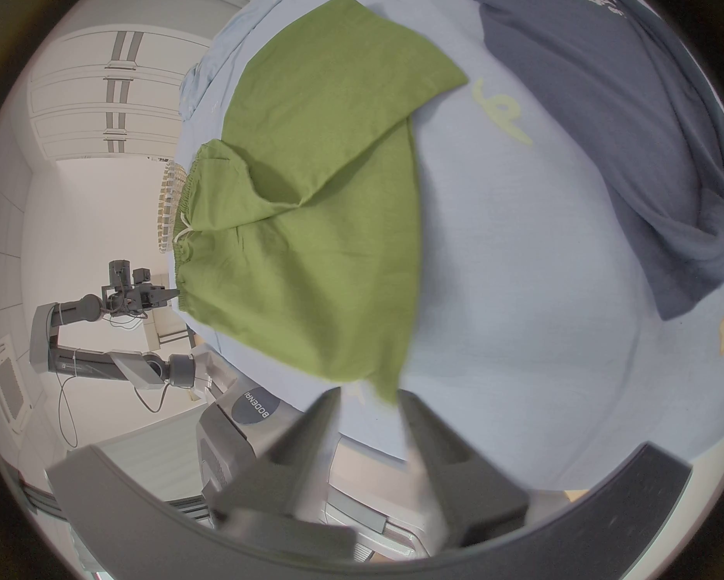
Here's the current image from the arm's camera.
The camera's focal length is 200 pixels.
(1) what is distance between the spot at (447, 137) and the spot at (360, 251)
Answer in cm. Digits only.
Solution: 8.6
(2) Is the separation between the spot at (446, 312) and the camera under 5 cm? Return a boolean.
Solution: false
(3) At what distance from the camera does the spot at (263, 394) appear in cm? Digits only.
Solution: 25.9
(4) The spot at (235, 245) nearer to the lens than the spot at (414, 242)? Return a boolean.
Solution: false
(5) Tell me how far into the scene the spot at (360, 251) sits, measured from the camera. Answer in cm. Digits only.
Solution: 12.8
